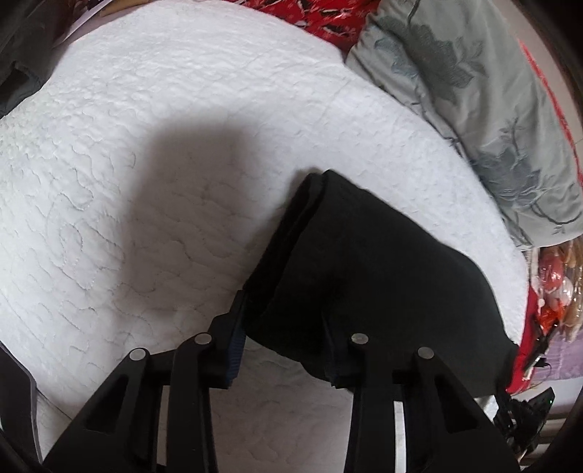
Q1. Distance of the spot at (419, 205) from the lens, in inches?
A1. 7.4 in

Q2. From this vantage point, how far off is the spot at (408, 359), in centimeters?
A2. 6.4 cm

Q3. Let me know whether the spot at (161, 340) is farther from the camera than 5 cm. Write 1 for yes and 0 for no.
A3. 1

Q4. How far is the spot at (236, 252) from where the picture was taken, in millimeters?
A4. 129 mm

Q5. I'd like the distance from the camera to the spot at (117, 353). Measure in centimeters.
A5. 9.2 cm

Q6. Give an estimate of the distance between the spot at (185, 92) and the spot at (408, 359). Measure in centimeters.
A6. 22.4 cm

